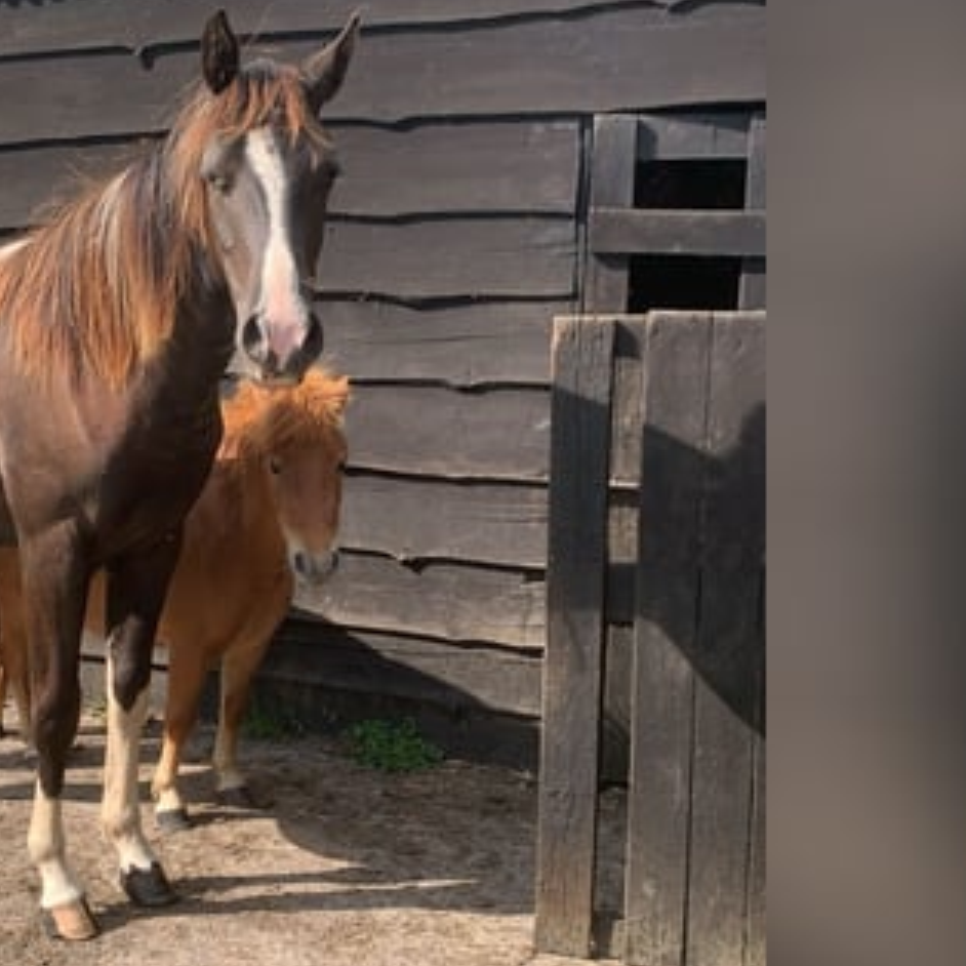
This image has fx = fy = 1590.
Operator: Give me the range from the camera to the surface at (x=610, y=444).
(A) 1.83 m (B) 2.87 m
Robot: (B) 2.87 m
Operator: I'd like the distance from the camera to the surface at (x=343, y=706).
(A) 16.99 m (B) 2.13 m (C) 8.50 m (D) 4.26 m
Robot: (D) 4.26 m
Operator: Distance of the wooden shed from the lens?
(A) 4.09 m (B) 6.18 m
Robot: (A) 4.09 m
